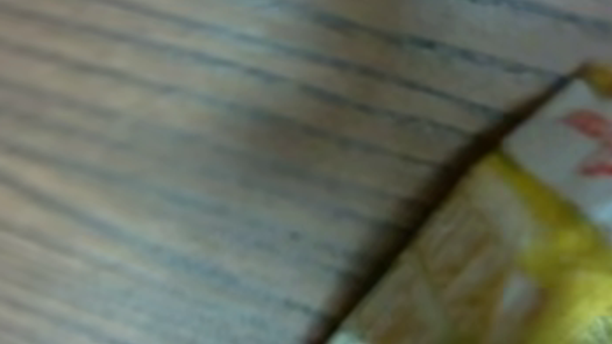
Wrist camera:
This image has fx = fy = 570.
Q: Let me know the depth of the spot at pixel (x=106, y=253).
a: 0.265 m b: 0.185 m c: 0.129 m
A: c: 0.129 m
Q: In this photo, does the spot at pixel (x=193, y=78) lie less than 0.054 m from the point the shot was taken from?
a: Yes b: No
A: b: No
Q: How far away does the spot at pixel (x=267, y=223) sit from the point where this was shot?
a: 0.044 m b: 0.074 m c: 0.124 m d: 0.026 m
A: c: 0.124 m
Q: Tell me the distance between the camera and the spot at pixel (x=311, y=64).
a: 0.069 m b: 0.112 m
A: b: 0.112 m
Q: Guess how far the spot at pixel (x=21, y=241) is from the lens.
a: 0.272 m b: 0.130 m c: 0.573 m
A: b: 0.130 m
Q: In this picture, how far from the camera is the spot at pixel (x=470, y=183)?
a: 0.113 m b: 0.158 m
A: a: 0.113 m
